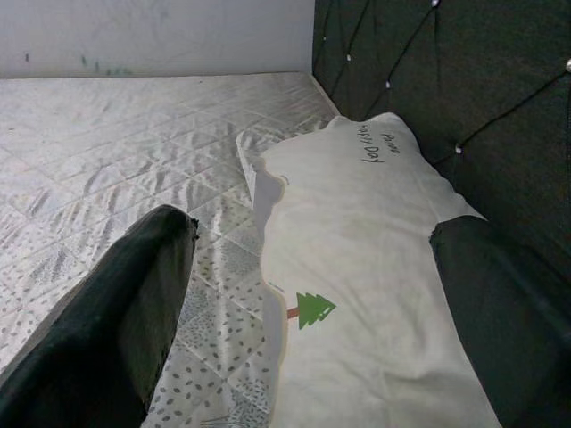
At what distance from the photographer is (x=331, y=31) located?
3.634 ft

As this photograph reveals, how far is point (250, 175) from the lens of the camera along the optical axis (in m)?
0.817

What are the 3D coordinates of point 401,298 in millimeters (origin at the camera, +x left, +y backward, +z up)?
(-114, -361, -85)

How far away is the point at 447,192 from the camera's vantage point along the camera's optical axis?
0.491 m

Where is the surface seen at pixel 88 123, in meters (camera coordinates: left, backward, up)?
(0.545, -1.014, 0.246)

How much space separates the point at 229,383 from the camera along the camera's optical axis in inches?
17.57

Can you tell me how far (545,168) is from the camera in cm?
40.5

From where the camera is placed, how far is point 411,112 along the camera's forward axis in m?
0.679

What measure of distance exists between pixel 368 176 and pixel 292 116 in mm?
629

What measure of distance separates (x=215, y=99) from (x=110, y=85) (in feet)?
1.310

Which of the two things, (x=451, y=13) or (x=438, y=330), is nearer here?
(x=438, y=330)

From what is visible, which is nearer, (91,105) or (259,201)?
(259,201)

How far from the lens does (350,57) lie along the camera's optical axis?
38.31 inches

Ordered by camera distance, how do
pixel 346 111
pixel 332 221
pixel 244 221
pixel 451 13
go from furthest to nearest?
pixel 346 111 → pixel 244 221 → pixel 451 13 → pixel 332 221

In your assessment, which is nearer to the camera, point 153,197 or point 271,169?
point 271,169

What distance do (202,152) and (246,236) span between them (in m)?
0.331

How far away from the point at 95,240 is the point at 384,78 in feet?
2.140

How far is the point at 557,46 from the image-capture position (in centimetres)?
38.5

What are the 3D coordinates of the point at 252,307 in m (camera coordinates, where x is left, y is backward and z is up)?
(0.048, -0.543, -0.141)

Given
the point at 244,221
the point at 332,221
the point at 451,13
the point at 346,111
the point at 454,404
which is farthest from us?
the point at 346,111

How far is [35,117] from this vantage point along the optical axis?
40.94 inches

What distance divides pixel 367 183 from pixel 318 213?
8.0cm

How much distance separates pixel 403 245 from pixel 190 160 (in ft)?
2.008
